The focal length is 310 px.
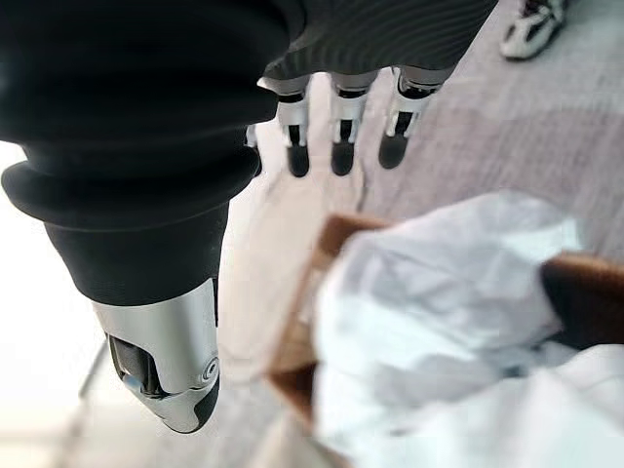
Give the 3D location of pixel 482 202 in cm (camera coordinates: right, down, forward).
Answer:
(17.7, -4.5, 30.0)

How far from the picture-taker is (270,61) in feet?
0.230

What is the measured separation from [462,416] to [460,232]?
0.165 meters

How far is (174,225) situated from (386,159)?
147mm

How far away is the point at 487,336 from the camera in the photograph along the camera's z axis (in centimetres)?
26.9

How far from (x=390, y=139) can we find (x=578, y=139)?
562mm

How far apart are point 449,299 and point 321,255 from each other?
0.242 meters

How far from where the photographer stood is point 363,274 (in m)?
0.286

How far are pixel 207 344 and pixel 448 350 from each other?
0.248m

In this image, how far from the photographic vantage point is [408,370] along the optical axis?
0.268 meters

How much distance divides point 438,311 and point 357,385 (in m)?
0.103

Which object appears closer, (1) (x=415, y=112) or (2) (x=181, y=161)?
(2) (x=181, y=161)

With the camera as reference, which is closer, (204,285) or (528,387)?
(204,285)

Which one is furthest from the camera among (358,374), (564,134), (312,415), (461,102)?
(461,102)

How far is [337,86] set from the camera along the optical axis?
124 mm

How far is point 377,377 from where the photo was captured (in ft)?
0.914

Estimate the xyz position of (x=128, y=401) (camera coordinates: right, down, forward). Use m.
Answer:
(-0.802, 0.715, 1.441)

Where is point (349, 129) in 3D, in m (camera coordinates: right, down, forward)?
(0.025, -0.059, 0.153)

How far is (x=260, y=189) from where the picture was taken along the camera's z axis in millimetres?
1231

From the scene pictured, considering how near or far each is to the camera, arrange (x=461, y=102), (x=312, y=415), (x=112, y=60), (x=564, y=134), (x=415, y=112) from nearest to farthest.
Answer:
(x=112, y=60)
(x=415, y=112)
(x=312, y=415)
(x=564, y=134)
(x=461, y=102)

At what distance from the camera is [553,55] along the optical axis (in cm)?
59.4

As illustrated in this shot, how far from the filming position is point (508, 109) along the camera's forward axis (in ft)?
2.042

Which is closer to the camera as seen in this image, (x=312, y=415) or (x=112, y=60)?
(x=112, y=60)
